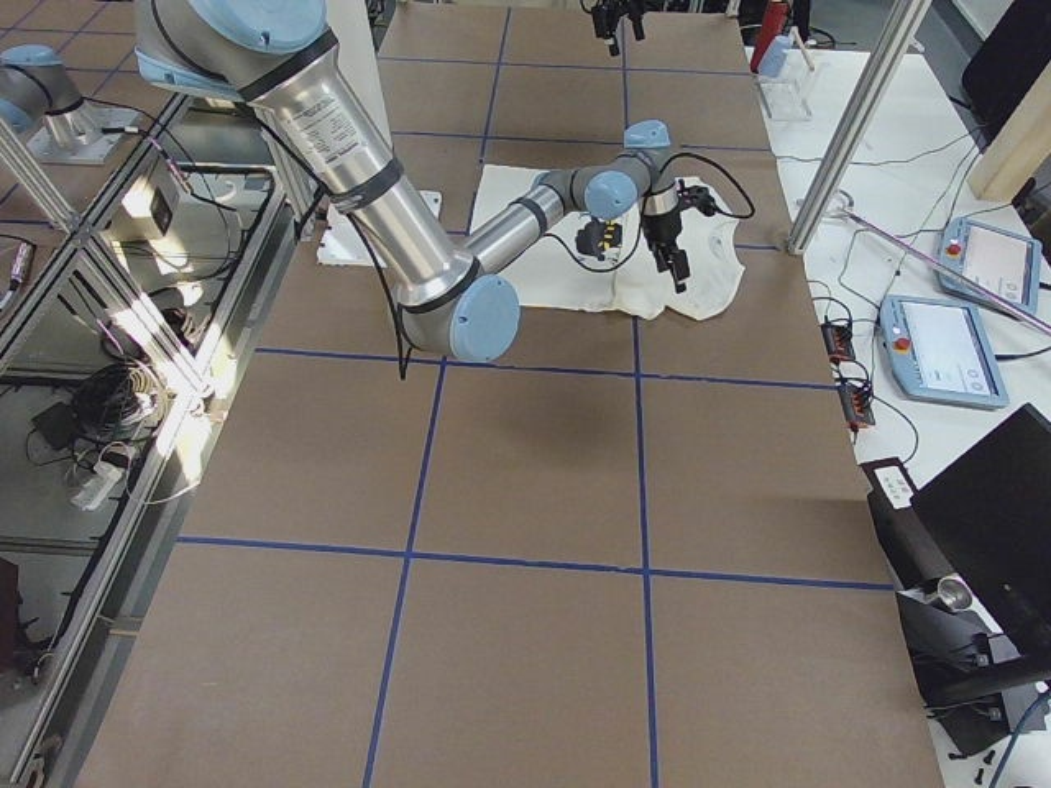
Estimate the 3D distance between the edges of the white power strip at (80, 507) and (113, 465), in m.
0.164
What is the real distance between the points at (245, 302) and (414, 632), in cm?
187.4
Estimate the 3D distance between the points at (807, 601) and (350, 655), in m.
0.727
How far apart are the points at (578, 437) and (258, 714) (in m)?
0.676
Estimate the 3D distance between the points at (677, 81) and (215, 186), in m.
2.084
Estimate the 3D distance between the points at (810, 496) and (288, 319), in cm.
110.1
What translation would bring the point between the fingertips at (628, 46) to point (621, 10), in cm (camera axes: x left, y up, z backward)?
2.2, 4.7, 5.1
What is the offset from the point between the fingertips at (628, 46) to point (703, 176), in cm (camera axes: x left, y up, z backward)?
-25.4, -17.6, -30.6
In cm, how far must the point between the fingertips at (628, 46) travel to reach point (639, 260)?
45.6
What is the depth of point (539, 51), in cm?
199.2
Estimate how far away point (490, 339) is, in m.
0.795
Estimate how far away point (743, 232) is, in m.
1.487
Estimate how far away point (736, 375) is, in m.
1.238
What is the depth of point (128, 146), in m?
1.712
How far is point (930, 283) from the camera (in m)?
1.522
